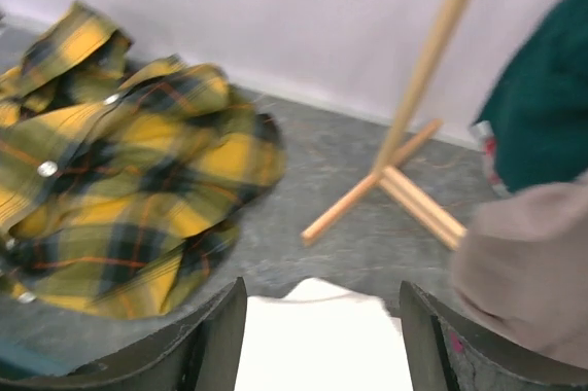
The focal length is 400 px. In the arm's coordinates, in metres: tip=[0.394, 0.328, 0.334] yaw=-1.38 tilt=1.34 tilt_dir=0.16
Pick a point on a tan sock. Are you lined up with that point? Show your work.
Tan sock: at (577, 280)
Where the gripper would land, going straight down: (289, 381)
Offset right in the picture ≈ 0.121 m
Offset up in the picture ≈ 0.014 m
Picture right, in the arm's axes = (cos(yaw), sin(yaw)) = (cos(-1.38), sin(-1.38)) = (0.190, -0.982)
Picture up, in the arm's axes = (-sin(yaw), cos(yaw)) = (0.982, 0.190)
Move = offset right * picture right + offset up * picture up = 0.121 * (0.190, -0.982) + 0.014 * (0.982, 0.190) = (0.037, -0.116) m
New position = tip + move = (0.394, 0.328) + (0.037, -0.116) = (0.431, 0.212) m
Length of the move = sqrt(0.037^2 + (-0.116)^2) = 0.122 m
Lined up (within 0.02 m)? 0.122 >= 0.02, so no
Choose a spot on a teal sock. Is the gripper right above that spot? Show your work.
Teal sock: at (582, 90)
Where the gripper would land, going straight down: (289, 381)
Offset right in the picture ≈ 0.111 m
Offset up in the picture ≈ 0.084 m
Picture right, in the arm's axes = (cos(yaw), sin(yaw)) = (cos(-1.38), sin(-1.38)) = (0.190, -0.982)
Picture up, in the arm's axes = (-sin(yaw), cos(yaw)) = (0.982, 0.190)
Move = offset right * picture right + offset up * picture up = 0.111 * (0.190, -0.982) + 0.084 * (0.982, 0.190) = (0.104, -0.093) m
New position = tip + move = (0.394, 0.328) + (0.104, -0.093) = (0.498, 0.235) m
Length of the move = sqrt(0.104^2 + (-0.093)^2) = 0.140 m
Lined up (within 0.02 m)? 0.140 >= 0.02, so no
